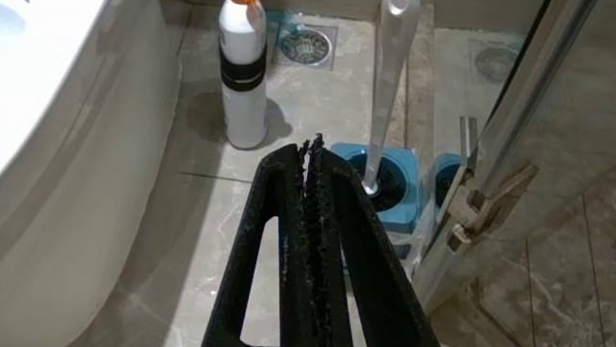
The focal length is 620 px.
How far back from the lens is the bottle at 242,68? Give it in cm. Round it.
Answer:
Approximately 77 centimeters.
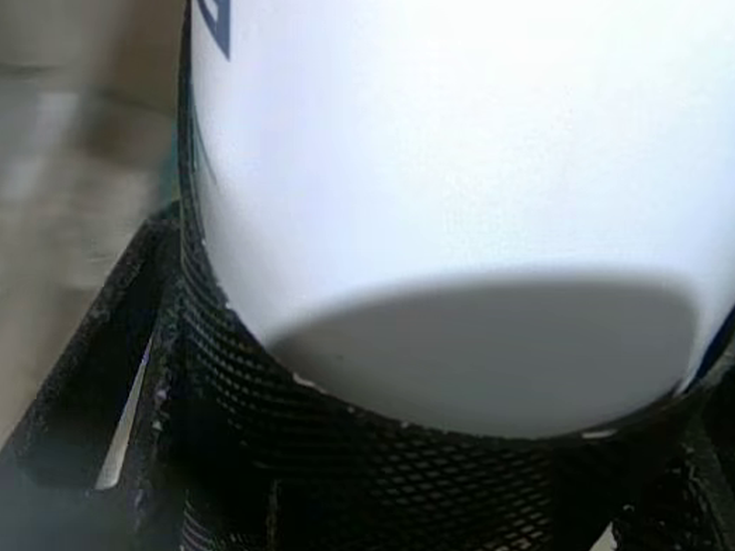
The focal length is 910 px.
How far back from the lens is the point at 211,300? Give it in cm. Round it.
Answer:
Approximately 8 centimeters.
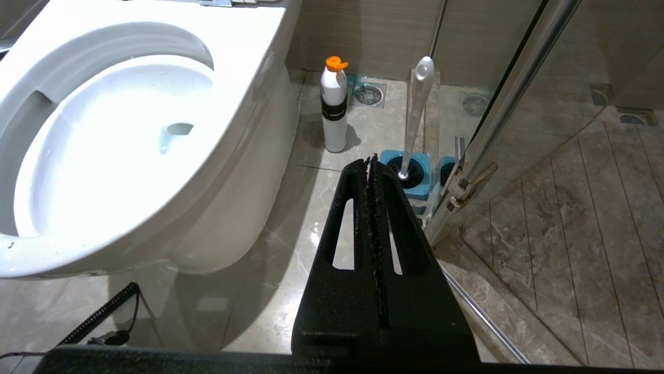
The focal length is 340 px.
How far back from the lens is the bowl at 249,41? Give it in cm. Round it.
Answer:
Approximately 51 centimeters.
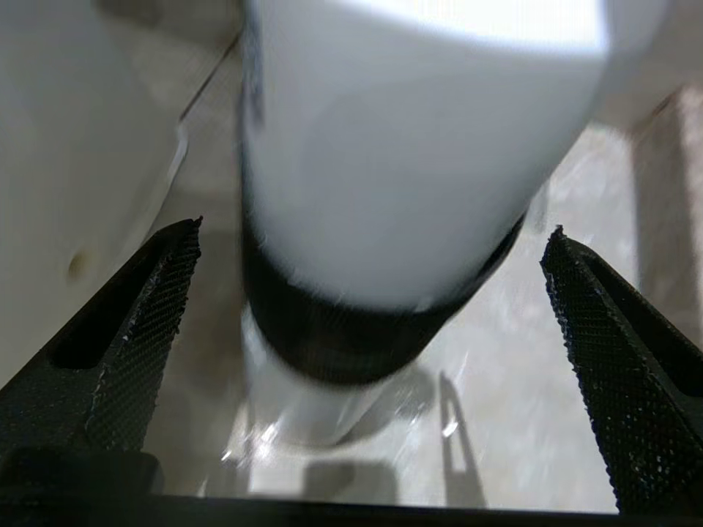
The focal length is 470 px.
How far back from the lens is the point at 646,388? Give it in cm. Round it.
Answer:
Approximately 8 centimeters.
